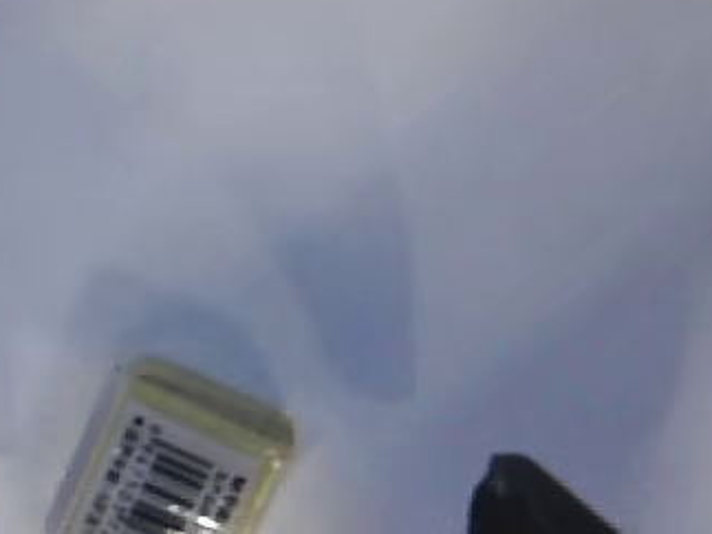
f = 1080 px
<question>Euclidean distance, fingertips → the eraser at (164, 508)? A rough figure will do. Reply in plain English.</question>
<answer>Straight-line range from the fingertips to the eraser at (164, 508): 1 cm.</answer>
